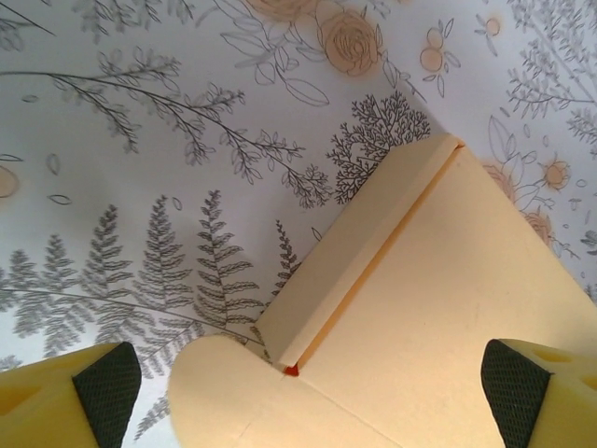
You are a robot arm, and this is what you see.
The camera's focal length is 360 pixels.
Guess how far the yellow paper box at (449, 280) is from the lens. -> 13.4 cm
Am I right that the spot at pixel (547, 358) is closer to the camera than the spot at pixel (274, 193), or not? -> Yes
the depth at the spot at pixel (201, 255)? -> 14.5 cm
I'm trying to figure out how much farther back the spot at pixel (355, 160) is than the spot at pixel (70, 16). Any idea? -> 4.1 cm
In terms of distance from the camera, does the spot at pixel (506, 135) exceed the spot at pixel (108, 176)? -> Yes
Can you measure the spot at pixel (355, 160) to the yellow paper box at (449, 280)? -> 6.5 cm
